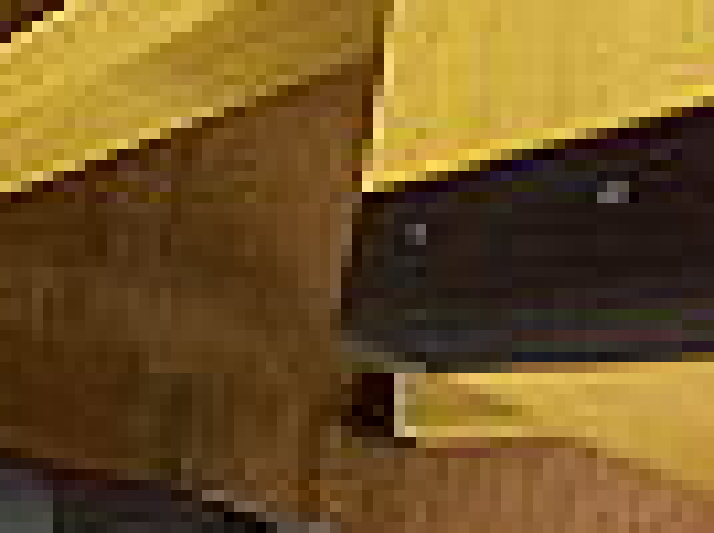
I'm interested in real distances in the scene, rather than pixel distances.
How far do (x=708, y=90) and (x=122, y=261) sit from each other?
0.850 m

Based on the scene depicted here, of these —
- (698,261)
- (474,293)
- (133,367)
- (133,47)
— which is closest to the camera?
(698,261)

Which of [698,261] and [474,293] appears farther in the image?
[474,293]

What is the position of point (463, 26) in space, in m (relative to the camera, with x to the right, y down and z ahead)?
(0.035, -0.083, 0.344)

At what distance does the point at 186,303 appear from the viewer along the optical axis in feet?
3.605

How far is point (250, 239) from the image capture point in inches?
46.49

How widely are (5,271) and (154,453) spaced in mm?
260

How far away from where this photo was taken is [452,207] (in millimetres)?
315

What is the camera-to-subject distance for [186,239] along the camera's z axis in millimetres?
1112

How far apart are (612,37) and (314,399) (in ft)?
3.145

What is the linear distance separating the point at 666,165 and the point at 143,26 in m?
0.363

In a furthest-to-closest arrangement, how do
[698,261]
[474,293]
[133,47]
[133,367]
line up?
[133,367], [133,47], [474,293], [698,261]

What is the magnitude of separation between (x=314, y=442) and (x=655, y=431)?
0.855 metres

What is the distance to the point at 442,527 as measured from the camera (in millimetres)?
1356

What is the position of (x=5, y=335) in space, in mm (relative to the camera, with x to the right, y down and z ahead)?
(-353, 70, 931)

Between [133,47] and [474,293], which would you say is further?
[133,47]

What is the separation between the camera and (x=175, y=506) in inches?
31.04

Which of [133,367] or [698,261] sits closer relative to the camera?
[698,261]

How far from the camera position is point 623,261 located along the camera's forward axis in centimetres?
26.6

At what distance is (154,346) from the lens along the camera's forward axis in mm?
1059

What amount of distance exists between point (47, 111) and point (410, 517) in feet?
2.820

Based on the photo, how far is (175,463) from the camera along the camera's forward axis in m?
1.059

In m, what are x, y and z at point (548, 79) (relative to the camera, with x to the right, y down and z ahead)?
(0.057, -0.057, 0.309)
